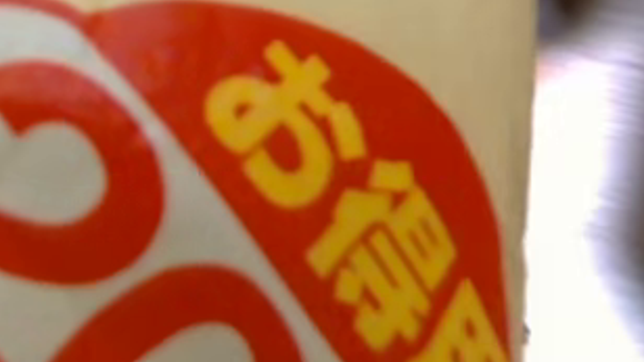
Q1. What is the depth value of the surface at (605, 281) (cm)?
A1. Approximately 19.1 cm.

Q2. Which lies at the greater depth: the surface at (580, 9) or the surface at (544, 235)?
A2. The surface at (544, 235).

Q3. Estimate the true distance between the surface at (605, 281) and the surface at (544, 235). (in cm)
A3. Approximately 1.8 cm.

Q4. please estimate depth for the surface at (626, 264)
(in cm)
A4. Approximately 18.5 cm.

